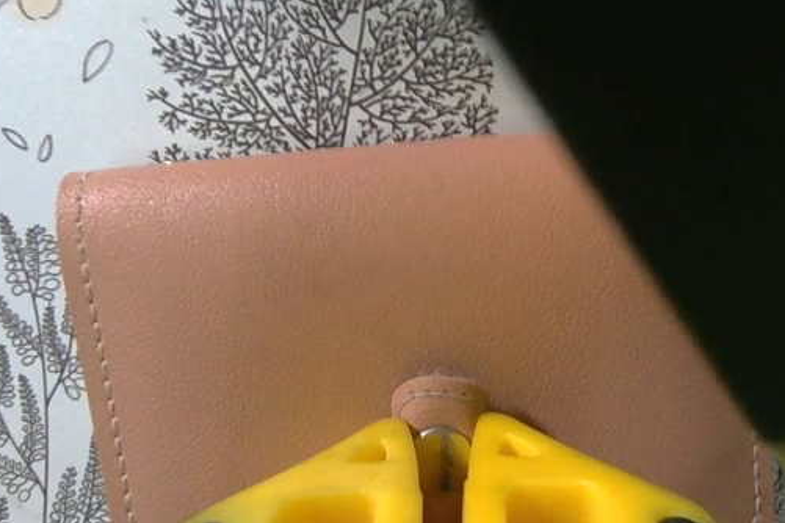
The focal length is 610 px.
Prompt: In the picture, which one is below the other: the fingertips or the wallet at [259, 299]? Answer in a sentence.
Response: The fingertips appear below the wallet at [259, 299] in the picture.

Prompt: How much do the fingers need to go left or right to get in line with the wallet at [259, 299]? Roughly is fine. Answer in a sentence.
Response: With respect to the gripper tips, the lateral displacement of the wallet at [259, 299] is 3 centimeters left.

